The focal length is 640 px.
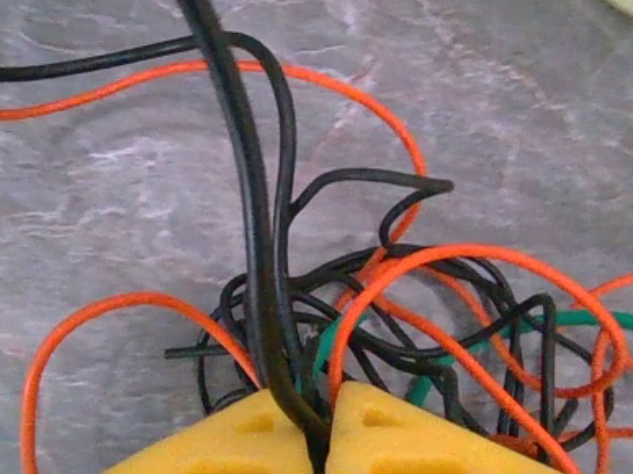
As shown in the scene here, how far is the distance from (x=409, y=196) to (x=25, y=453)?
0.281 feet

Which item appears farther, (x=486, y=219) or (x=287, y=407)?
(x=486, y=219)

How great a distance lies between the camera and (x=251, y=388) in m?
0.126

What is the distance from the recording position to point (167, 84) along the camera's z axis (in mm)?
131

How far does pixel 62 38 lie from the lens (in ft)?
0.424

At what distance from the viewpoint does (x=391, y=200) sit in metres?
0.136

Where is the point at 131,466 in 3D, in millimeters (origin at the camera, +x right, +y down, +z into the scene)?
(-20, 25, 72)

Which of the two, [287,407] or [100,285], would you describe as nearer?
[287,407]

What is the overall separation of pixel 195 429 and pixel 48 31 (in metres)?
0.091

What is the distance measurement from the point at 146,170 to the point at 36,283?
0.030 m

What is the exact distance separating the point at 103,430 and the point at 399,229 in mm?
69

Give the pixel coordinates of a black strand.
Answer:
(233, 103)

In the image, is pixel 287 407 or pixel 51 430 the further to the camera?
pixel 51 430

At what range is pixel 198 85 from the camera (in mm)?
133

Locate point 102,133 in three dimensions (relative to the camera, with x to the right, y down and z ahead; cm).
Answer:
(-4.3, -2.1, 12.8)

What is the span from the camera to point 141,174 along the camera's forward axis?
128 millimetres

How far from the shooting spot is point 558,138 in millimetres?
144

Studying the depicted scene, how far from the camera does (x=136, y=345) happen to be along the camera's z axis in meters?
0.124
